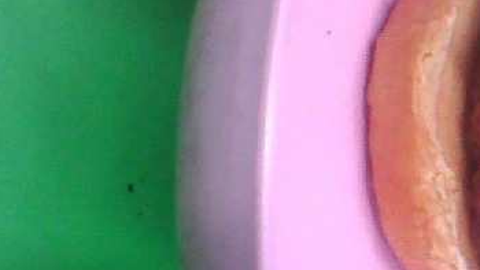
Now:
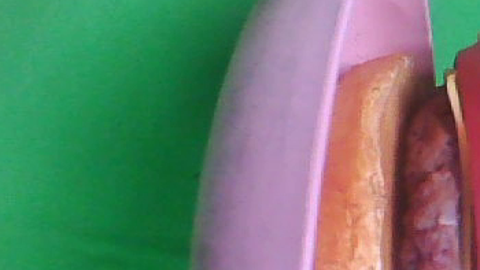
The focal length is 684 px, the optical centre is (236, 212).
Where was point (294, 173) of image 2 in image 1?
moved
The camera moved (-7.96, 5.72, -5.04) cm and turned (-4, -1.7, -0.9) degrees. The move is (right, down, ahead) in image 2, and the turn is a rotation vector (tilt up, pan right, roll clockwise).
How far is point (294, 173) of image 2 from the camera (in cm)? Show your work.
Same point in image 1: it moved, so can't triangulate
Depth ≈ 11.1 cm
